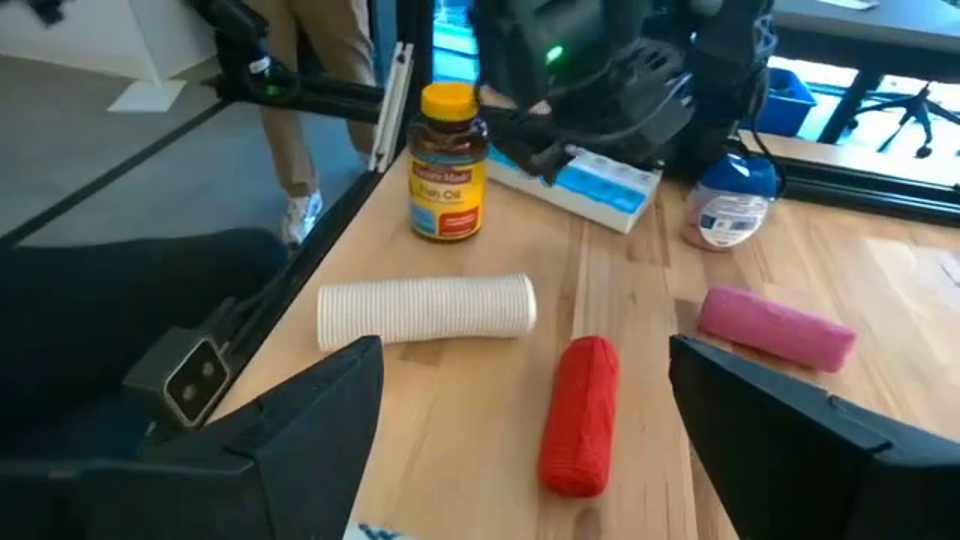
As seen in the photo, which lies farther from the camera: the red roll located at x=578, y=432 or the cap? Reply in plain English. Comparing the cap and the red roll located at x=578, y=432, the more distant object is the cap.
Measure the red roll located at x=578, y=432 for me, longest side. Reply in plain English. The span of the red roll located at x=578, y=432 along its longest direction is 10.4 cm.
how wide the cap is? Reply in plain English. From the image, the width of the cap is estimated at 4.3 cm.
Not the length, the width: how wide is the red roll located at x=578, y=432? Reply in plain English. Width-wise, the red roll located at x=578, y=432 comes in at 3.9 cm.
